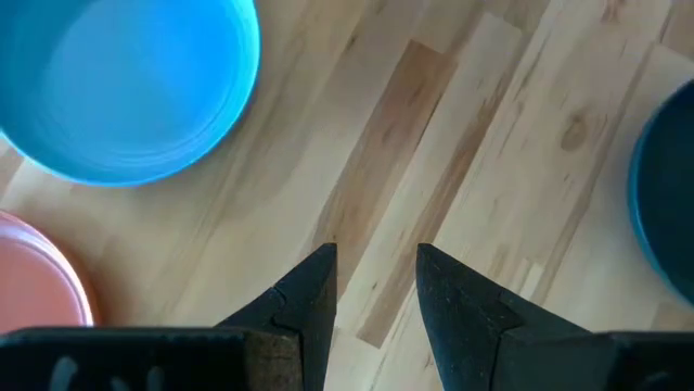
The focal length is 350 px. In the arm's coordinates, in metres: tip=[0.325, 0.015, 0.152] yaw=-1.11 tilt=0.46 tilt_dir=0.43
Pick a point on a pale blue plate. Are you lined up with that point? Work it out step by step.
Pale blue plate: pixel (128, 72)
Where the gripper would land: (359, 246)
Offset right in the image ≈ -0.180 m
Offset up in the image ≈ 0.134 m
Image right, in the arm's axes = (cos(yaw), sin(yaw)) = (cos(-1.11), sin(-1.11)) = (0.445, -0.896)
Image up, in the arm's axes = (-sin(yaw), cos(yaw)) = (0.896, 0.445)
Move = offset right × image right + offset up × image up = -0.180 × (0.445, -0.896) + 0.134 × (0.896, 0.445) = (0.040, 0.221) m
Target = tip + move = (0.325, 0.015) + (0.040, 0.221) = (0.365, 0.236) m
Distance to move = √(0.040² + 0.221²) = 0.225 m
Lined up (within 0.02 m)? 0.225 ≥ 0.02, so no
